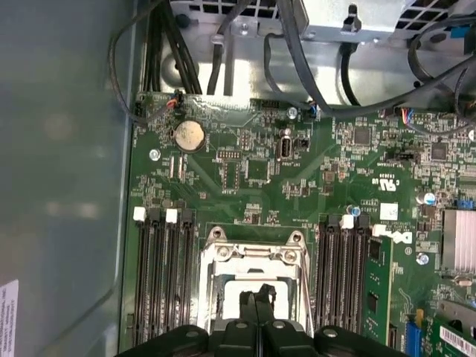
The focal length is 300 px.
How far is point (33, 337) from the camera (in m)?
0.111
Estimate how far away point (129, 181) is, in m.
0.206
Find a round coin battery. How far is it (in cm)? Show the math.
Location: (189, 135)
Opposite edges: (180, 122), (198, 149)
Size in pixels = √((198 - 180)² + (149 - 122)²) = 32 px
Physical size ≈ 2.2 cm
Distance from the camera = focal length × physical size / size in pixels = 300 × 2.2 / 32 = 20.6 cm
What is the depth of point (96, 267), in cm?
16.5
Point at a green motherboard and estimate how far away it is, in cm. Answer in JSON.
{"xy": [297, 186], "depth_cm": 21.0}
